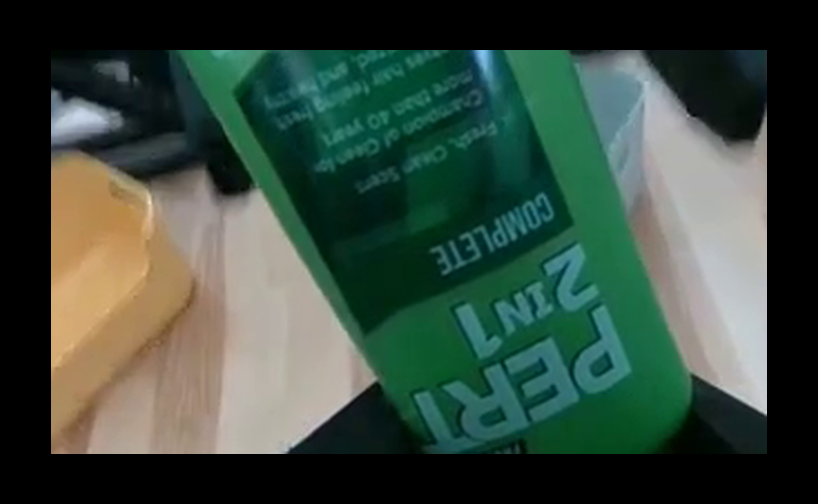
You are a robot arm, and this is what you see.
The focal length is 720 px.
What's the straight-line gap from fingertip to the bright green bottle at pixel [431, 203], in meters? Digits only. 0.047
